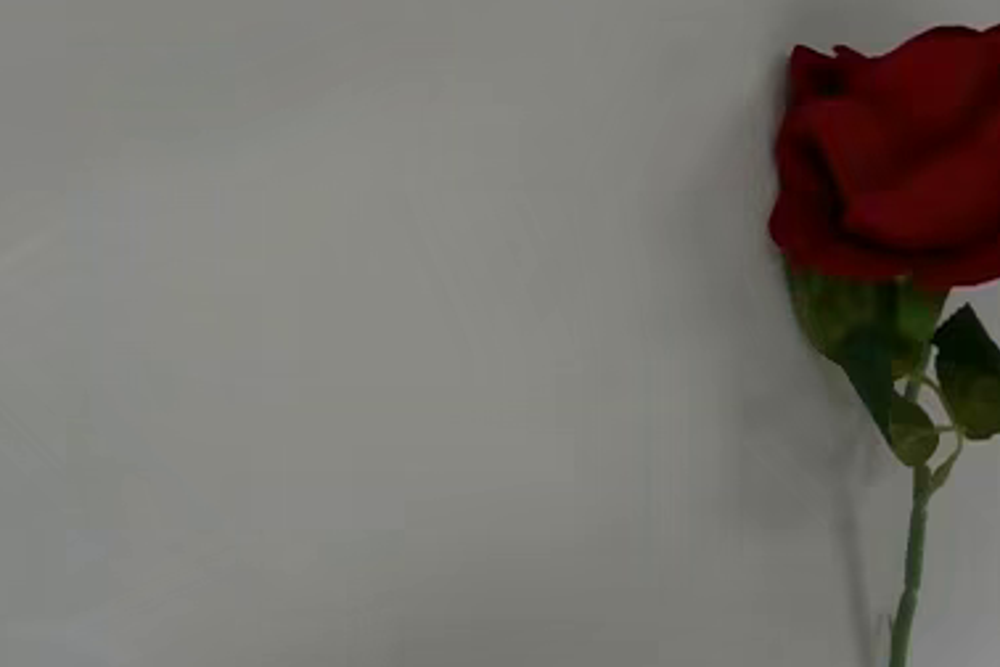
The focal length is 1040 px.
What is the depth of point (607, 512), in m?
0.300
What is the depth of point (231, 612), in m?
0.250
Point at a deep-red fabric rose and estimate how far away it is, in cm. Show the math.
Pixel: (935, 157)
Opposite edges: (913, 278), (947, 26)
Span in the image = √((947 − 913)² + (278 − 26)²) = 254 px
Physical span ≈ 6.9 cm
Depth = focal length × physical span / span in the image = 1040 × 6.9 / 254 = 28.3 cm
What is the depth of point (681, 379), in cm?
31.2
